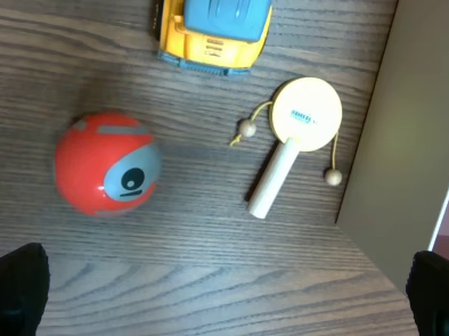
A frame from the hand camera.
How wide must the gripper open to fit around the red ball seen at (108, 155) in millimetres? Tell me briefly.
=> 53 mm or so.
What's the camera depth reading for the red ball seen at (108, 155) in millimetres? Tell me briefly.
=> 186 mm.
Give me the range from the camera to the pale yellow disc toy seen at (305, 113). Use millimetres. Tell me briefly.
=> Estimated at 248 mm.
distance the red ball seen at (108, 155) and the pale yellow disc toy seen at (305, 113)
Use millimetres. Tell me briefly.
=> Around 130 mm.
